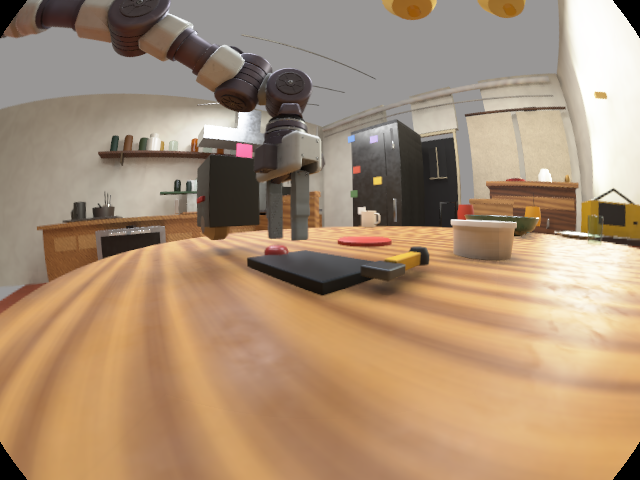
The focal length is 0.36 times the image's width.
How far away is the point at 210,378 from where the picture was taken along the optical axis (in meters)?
0.07

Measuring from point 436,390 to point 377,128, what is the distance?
11.441 ft

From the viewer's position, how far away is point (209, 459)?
36 millimetres

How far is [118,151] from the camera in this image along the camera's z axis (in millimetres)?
2370

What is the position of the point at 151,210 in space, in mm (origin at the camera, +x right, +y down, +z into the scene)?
(-2841, -497, 3096)

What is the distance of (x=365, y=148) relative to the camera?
10.544 ft

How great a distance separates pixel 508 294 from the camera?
0.14m

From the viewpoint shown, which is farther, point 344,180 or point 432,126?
point 344,180

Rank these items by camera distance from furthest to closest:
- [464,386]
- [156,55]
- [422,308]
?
[156,55]
[422,308]
[464,386]

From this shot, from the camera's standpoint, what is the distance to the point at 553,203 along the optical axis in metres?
1.41

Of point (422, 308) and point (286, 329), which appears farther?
point (422, 308)

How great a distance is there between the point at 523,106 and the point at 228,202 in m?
4.21

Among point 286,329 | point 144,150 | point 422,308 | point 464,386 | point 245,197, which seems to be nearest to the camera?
point 464,386

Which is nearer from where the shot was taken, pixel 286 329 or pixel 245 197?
pixel 286 329

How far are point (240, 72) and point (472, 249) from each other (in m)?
0.44

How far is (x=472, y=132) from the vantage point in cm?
273.9

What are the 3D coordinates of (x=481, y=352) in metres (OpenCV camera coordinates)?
(0.078, 0.054, 0.082)

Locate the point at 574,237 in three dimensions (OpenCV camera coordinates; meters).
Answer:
(1.041, -0.010, 0.509)

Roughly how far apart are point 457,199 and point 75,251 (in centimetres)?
558.8

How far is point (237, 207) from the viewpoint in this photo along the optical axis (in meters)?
0.39

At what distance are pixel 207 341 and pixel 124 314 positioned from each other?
0.08 meters

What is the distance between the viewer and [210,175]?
1.156ft

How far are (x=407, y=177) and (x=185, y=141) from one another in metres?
3.78
